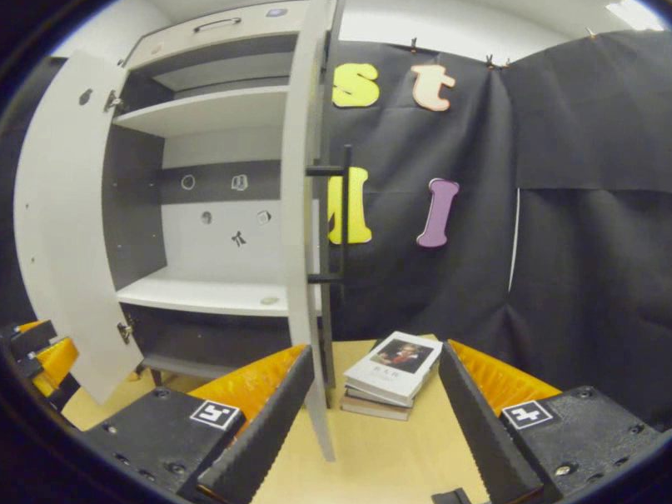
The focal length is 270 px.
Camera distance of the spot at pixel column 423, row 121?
86.9 cm
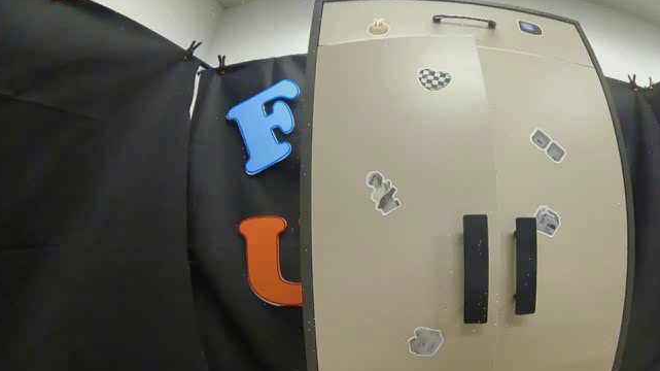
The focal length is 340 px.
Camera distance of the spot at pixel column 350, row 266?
39.8 cm
